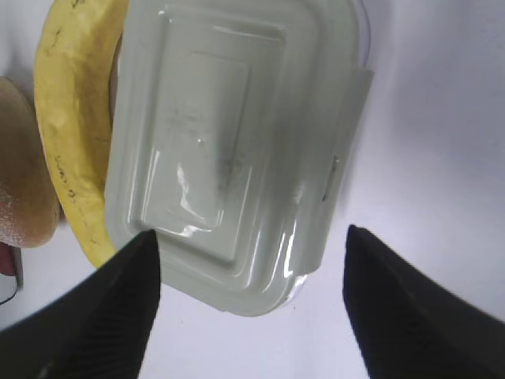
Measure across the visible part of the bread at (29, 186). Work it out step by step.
True span ≈ 9.5 cm
Opposite edges: (29, 105), (29, 247)
Span in the image = 247 - 105 = 142 px
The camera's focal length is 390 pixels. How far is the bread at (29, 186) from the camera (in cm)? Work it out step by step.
Distance = focal length · true span / span in the image = 390 · 9.5 / 142 = 26.1 cm
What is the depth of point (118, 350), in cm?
8.7
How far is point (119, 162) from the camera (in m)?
0.178
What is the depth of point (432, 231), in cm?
18.2
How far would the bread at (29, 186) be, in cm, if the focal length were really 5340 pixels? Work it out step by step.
Distance = focal length · true span / span in the image = 5340 · 9.5 / 142 = 357.3 cm
